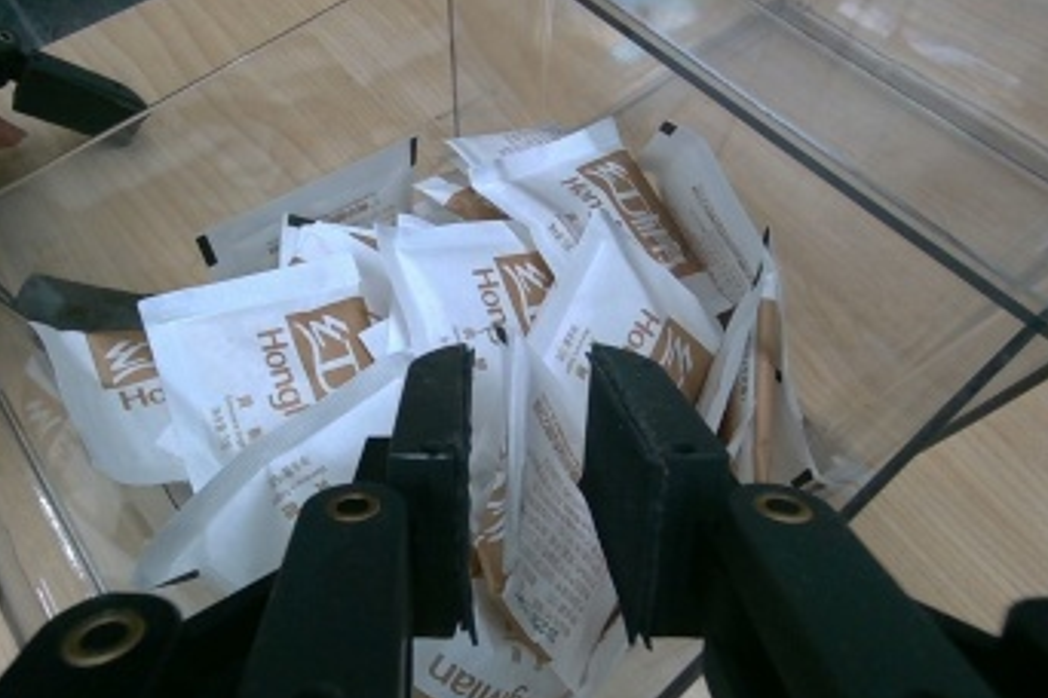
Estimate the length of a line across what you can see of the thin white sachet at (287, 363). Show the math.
Actual span ≈ 4.3 cm
Edge pixels: (166, 395), (361, 344)
Apparent span = sqrt((361 - 166)^2 + (395 - 344)^2) = 202 px
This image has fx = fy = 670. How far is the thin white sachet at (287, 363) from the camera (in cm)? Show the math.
Depth = focal length * actual span / apparent span = 670 * 4.3 / 202 = 14.3 cm
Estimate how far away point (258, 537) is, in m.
0.122
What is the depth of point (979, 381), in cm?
10.2
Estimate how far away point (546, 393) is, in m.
0.137
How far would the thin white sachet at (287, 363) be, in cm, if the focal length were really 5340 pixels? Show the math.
Depth = focal length * actual span / apparent span = 5340 * 4.3 / 202 = 113.7 cm
